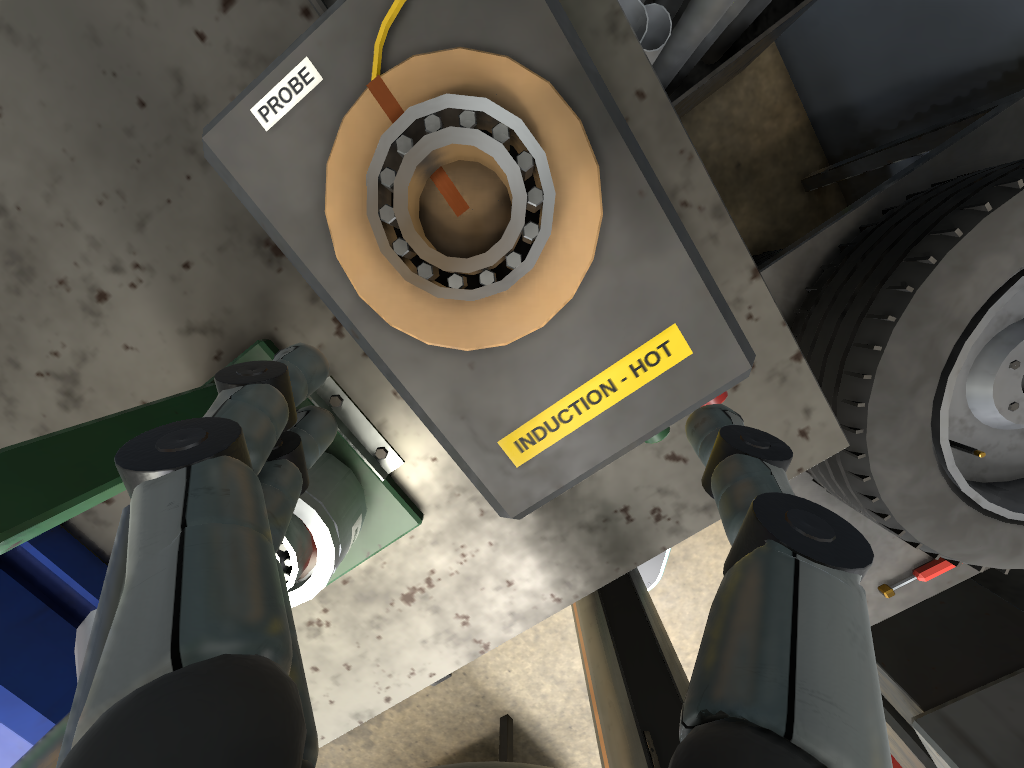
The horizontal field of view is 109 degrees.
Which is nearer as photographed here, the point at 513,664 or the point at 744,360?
the point at 744,360

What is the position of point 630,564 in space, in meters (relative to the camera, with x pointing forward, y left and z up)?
(0.365, -0.118, -0.180)

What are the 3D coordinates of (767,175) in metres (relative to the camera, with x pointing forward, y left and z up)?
(1.090, -0.760, 0.620)

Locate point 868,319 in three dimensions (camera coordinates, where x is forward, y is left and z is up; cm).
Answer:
(49.8, -48.5, 8.8)

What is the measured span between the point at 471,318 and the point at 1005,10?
1155 millimetres

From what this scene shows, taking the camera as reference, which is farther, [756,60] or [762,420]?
[756,60]

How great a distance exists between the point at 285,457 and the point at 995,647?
4.745 feet

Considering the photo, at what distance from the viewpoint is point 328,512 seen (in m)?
0.273

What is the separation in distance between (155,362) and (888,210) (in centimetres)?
97.8

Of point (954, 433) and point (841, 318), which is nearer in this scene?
point (841, 318)

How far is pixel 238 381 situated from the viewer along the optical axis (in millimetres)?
90

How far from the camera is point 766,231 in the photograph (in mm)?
1128

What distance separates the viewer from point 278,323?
306mm

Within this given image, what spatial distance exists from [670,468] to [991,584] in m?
1.600

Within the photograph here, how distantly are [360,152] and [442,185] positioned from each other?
0.146 feet

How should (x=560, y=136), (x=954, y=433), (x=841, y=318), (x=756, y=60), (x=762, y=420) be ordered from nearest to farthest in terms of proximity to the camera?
(x=560, y=136) < (x=762, y=420) < (x=841, y=318) < (x=954, y=433) < (x=756, y=60)

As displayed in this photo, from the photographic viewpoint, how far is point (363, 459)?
1.054ft

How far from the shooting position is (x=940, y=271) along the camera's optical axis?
1.488 ft

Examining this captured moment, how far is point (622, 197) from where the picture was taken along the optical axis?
200mm

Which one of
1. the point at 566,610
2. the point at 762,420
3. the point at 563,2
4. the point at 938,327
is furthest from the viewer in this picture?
the point at 566,610

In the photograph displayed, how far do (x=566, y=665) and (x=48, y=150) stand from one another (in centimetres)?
196.0

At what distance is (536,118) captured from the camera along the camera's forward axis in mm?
185

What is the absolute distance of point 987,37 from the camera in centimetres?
67.3
